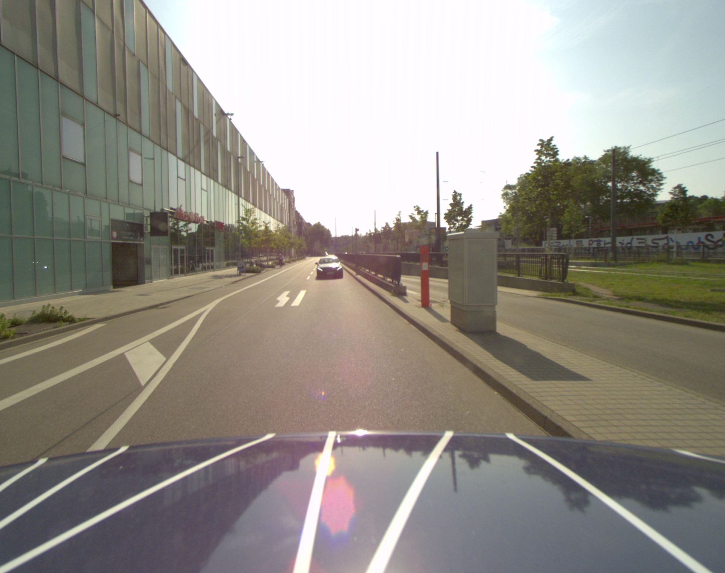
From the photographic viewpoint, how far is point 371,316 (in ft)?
29.2

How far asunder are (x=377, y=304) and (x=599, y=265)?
820 inches

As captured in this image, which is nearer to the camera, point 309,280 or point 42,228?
point 42,228

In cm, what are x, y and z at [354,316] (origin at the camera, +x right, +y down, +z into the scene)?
(-26, 73, 902)

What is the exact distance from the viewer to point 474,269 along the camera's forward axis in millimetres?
6230

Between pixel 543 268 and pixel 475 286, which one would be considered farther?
pixel 543 268

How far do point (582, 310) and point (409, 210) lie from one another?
86.5ft

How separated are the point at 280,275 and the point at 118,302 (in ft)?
56.3

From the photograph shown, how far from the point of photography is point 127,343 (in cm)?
710

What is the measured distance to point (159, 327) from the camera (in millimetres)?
8654

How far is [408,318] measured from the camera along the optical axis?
794 cm

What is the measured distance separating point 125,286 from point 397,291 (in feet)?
55.2

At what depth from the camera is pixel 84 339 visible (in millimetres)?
7497

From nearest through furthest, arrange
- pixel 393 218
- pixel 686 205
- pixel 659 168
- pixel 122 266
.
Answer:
pixel 122 266, pixel 686 205, pixel 393 218, pixel 659 168

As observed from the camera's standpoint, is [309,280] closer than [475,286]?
No

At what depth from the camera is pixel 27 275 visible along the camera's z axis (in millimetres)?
11849

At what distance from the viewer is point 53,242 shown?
1296 centimetres

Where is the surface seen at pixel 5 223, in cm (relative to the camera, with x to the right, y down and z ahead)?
(-1245, -217, 1080)

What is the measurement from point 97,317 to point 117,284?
12.5 meters

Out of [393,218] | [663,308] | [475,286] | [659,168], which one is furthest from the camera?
[659,168]

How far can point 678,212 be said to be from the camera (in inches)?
1017

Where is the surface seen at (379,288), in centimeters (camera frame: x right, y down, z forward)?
(55, 3, 1348)

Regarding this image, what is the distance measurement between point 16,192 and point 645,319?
19237 millimetres
